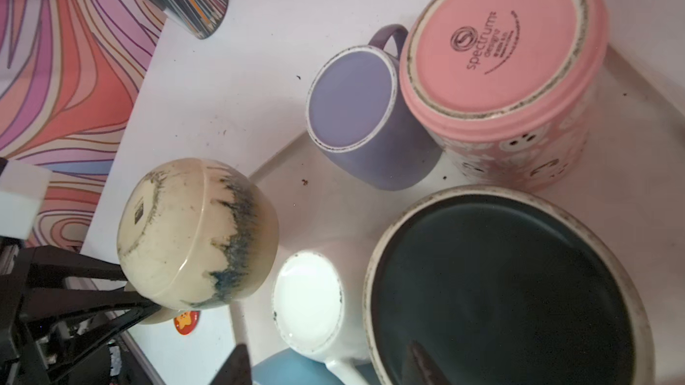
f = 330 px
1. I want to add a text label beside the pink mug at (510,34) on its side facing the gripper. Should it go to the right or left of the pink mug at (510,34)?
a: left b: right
a: left
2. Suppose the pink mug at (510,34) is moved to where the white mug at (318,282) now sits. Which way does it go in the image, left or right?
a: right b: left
b: left
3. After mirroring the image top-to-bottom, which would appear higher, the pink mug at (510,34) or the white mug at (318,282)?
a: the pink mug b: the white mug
b: the white mug
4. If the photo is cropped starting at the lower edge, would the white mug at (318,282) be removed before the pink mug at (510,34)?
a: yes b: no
a: yes
